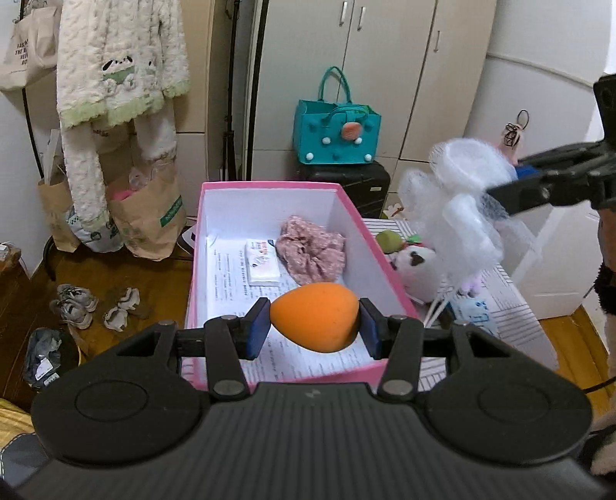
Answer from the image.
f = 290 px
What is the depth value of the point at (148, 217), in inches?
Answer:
approx. 35.3 inches
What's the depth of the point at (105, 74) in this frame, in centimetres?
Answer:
approx. 49.3 centimetres
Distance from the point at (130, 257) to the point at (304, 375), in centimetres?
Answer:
approx. 121.1 centimetres
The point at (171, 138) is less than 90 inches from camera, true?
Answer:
yep
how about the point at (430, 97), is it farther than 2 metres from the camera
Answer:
nope
